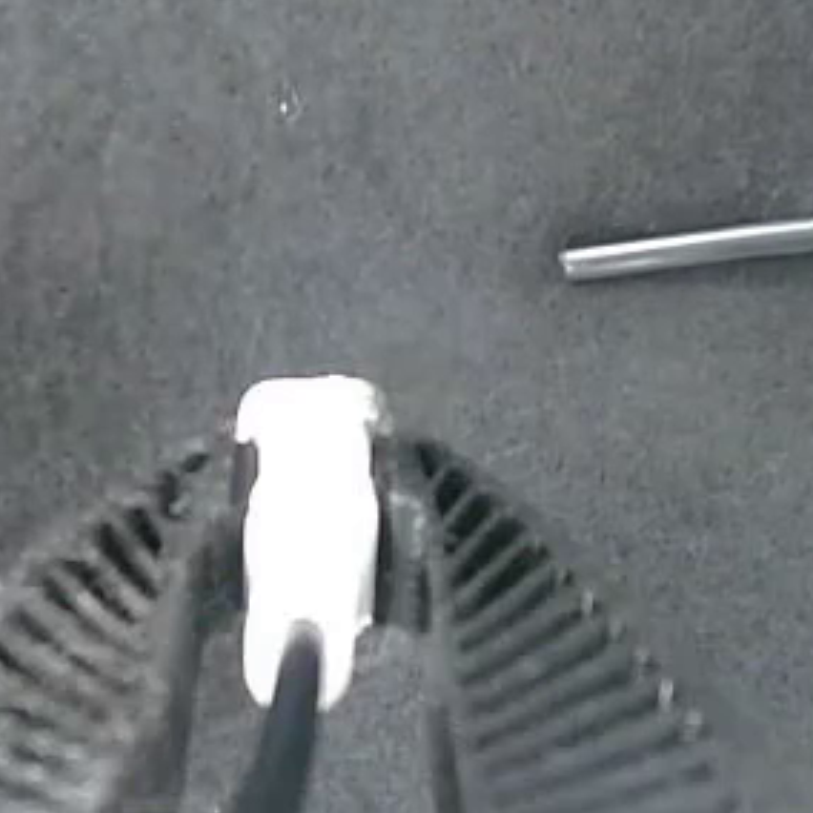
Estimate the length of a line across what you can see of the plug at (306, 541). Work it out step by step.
Actual span: about 1.2 cm
Edges: (245, 539), (377, 545)
Span in pixels = sqrt((377 - 245)^2 + (545 - 539)^2) = 132 px
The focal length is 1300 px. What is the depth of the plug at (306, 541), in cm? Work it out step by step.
Distance = focal length * actual span / span in pixels = 1300 * 1.2 / 132 = 11.8 cm
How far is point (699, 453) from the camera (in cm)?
17.7
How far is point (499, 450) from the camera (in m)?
0.179
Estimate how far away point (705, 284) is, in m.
0.174
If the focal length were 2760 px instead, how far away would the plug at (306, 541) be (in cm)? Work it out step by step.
Distance = focal length * actual span / span in pixels = 2760 * 1.2 / 132 = 25.1 cm
